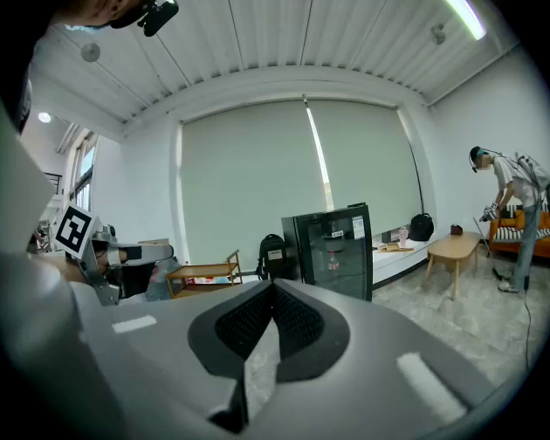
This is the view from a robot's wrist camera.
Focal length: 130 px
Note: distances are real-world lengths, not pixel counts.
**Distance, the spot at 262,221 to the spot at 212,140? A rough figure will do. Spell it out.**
One hundred twenty-seven centimetres.

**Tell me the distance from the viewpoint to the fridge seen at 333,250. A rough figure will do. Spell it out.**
Sixty-three centimetres.

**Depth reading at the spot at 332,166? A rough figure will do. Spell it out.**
One hundred fifty centimetres.

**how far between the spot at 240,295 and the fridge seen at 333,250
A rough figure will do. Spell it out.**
Sixty-four centimetres.

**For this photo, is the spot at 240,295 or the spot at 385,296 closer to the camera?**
The spot at 240,295.

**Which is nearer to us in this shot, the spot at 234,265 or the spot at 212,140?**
The spot at 234,265.

